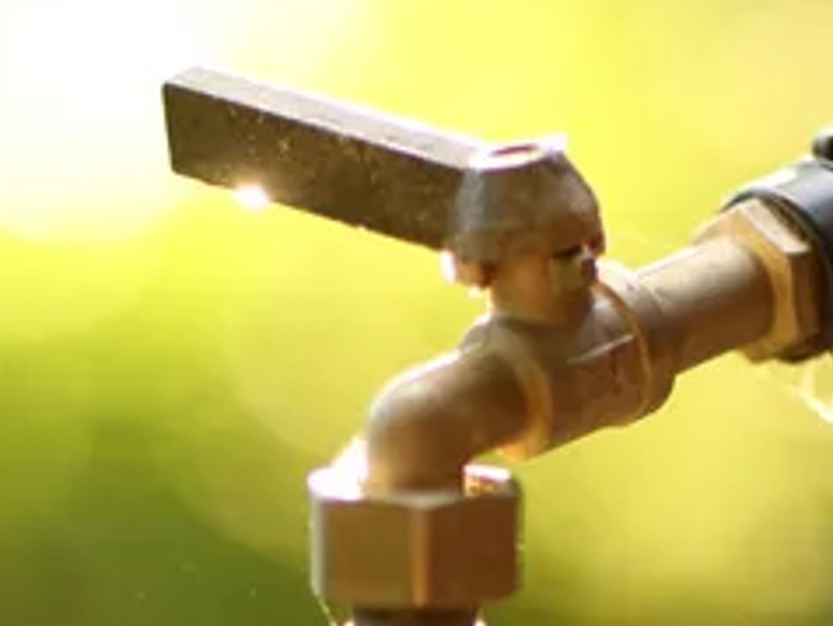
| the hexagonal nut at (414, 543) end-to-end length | 1 inch |
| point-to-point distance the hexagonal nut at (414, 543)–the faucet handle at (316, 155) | 2 inches |
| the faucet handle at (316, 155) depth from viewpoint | 23 inches |
